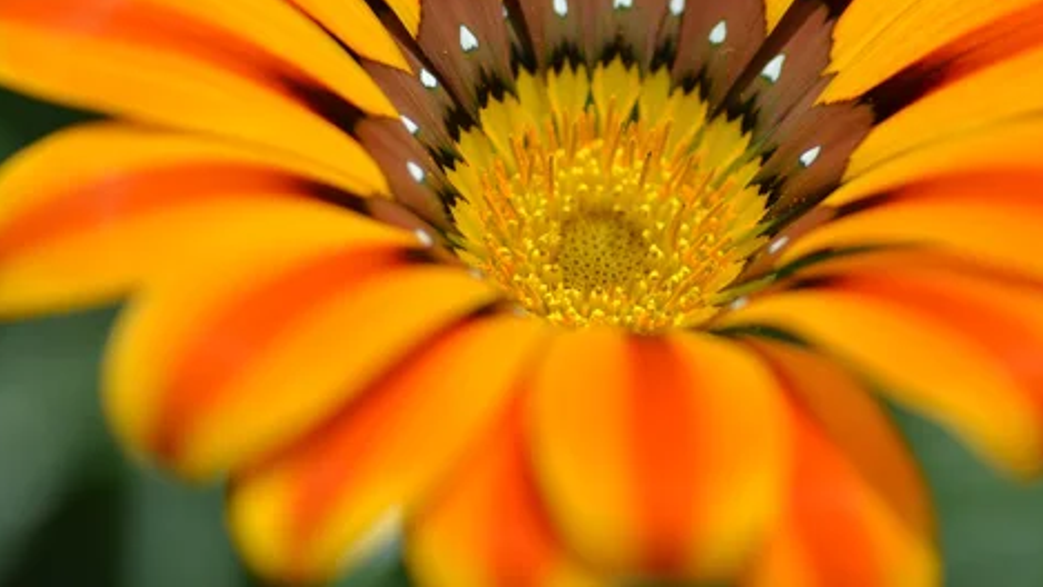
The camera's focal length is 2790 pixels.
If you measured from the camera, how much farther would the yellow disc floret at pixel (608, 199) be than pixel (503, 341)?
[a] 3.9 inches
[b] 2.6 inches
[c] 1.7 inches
c
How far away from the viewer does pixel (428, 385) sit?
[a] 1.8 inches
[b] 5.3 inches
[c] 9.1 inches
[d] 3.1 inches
b
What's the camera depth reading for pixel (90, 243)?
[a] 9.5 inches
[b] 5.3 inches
b
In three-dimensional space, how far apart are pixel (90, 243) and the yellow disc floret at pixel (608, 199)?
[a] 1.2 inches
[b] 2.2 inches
b
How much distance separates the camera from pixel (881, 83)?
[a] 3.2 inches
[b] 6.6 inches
b
